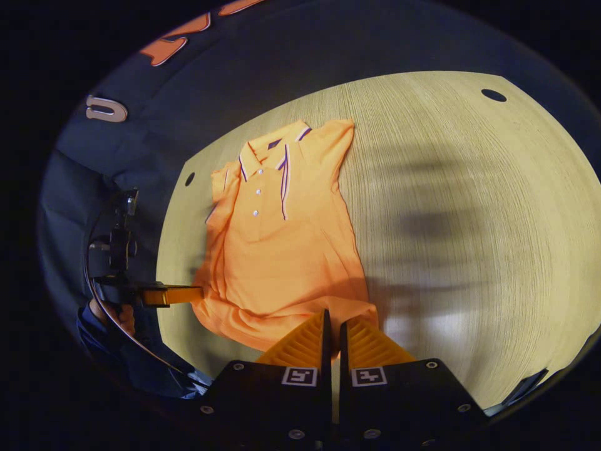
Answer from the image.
closest to cam between the spot at pixel (x=235, y=185) and the spot at pixel (x=238, y=316)?

the spot at pixel (x=238, y=316)

closest to cam between the spot at pixel (x=260, y=291) and the spot at pixel (x=377, y=231)?

the spot at pixel (x=377, y=231)

closest to cam between the spot at pixel (x=243, y=341) and the spot at pixel (x=194, y=104)?

the spot at pixel (x=243, y=341)

How far is the spot at pixel (x=377, y=231) located from the spot at pixel (x=194, y=104)? (in inches)

22.3 inches

please estimate depth for the spot at pixel (x=325, y=86)
(in inches)

14.3 inches

